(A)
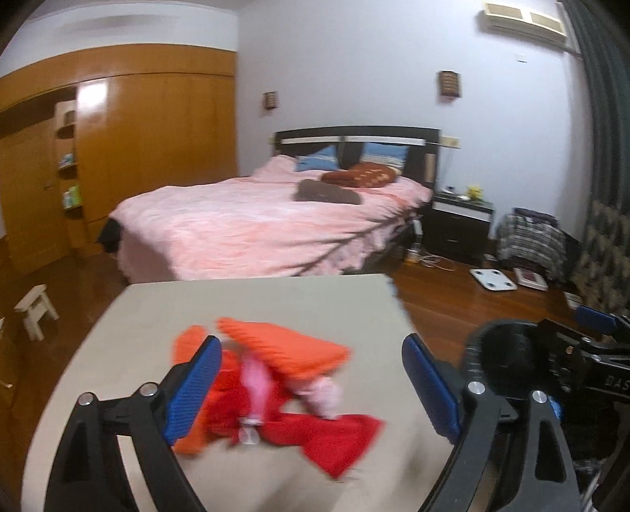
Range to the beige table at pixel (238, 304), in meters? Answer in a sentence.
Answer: Measured from the camera, the beige table at pixel (238, 304) is 0.42 metres away.
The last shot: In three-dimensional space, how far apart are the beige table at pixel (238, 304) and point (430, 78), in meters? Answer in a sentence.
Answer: The vector from the beige table at pixel (238, 304) to point (430, 78) has a length of 2.38 metres.
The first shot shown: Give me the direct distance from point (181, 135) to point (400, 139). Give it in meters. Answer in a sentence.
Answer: The real-world distance between point (181, 135) and point (400, 139) is approximately 2.58 metres.
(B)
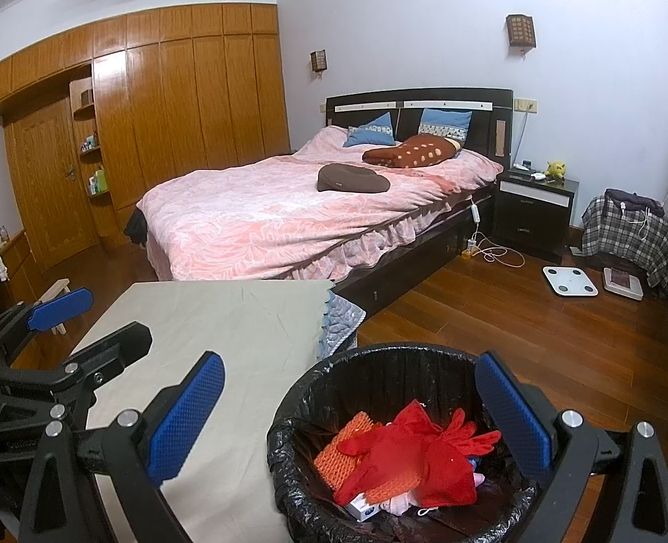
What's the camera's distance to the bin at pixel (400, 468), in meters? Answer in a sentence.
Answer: Judging by eye, the bin at pixel (400, 468) is 0.36 metres from the camera.
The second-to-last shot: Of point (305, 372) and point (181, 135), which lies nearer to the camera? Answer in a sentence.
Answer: Of point (181, 135) and point (305, 372), the one nearer the lens is point (305, 372).
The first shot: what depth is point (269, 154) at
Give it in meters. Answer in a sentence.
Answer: The distance from the camera to point (269, 154) comes out to 3.04 metres.
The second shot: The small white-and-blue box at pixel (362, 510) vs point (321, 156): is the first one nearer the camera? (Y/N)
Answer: Y
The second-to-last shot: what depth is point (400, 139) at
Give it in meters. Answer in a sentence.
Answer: The image puts point (400, 139) at a depth of 1.98 metres.
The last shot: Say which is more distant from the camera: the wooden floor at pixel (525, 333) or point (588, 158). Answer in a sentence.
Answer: Of the wooden floor at pixel (525, 333) and point (588, 158), the one farther from the camera is point (588, 158).
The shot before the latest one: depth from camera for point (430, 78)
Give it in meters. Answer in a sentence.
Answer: Point (430, 78) lies at roughly 1.64 metres from the camera.
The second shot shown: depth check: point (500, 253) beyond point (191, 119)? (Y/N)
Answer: N
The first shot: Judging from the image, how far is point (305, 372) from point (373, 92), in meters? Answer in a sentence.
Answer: Point (373, 92) lies at a distance from point (305, 372) of about 2.54 metres.
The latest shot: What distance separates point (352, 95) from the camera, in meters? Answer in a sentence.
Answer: Seen from the camera, point (352, 95) lies at a depth of 2.61 metres.
